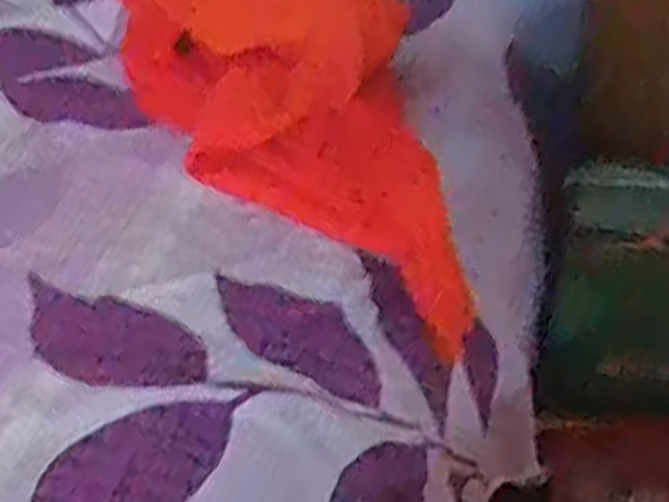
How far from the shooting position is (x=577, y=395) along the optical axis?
1.045 meters

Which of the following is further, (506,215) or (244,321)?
(506,215)

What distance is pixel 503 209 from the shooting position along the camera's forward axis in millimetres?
969

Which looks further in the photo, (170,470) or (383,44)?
(383,44)

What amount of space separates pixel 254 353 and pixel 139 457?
99 millimetres

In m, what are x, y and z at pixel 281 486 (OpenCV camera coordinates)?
(-0.031, 0.136, 0.560)

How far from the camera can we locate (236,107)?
733 mm

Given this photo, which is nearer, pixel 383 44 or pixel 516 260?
pixel 383 44

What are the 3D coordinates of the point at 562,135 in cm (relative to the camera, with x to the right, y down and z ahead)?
(26.1, -13.2, 112.5)

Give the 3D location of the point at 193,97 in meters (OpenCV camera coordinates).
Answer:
(-0.111, -0.121, 0.761)

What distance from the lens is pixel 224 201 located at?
0.701 meters

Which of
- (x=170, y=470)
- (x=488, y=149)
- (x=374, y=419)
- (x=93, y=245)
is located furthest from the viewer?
(x=488, y=149)

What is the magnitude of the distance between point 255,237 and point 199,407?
146 mm

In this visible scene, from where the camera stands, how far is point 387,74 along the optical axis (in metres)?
0.715

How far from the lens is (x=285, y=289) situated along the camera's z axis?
65.2 centimetres

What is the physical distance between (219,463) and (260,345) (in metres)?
0.090

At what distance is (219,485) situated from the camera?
1.803 ft

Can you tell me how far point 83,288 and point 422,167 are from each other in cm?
24.9

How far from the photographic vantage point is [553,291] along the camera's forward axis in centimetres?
103.9

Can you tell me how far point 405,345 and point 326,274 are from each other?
71 millimetres

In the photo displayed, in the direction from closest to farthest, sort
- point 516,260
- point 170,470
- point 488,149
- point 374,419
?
point 170,470 → point 374,419 → point 488,149 → point 516,260

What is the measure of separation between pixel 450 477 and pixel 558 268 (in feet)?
1.228

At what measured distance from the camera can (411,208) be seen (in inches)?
27.41
